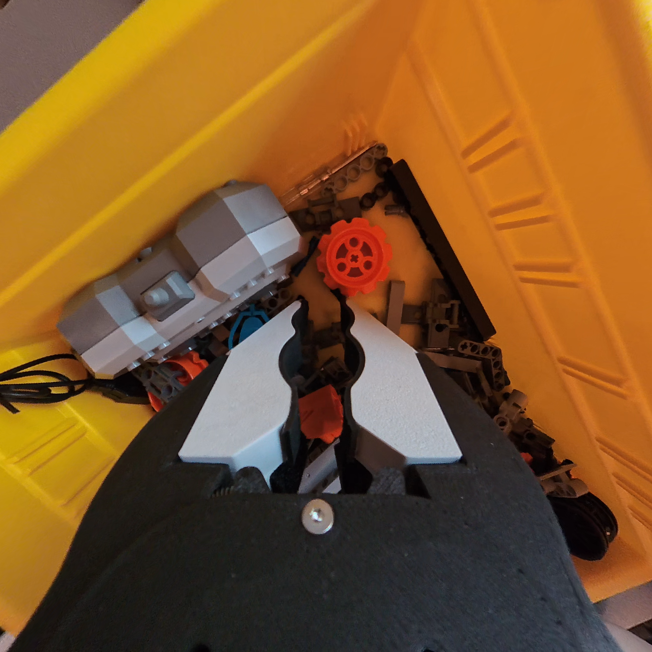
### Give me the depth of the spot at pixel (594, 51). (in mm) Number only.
53

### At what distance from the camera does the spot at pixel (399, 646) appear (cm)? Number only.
3.7

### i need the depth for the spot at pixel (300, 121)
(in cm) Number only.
9.3

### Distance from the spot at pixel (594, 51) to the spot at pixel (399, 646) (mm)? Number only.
107

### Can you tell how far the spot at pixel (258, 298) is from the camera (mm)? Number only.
122

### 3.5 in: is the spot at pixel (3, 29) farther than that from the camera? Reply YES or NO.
YES

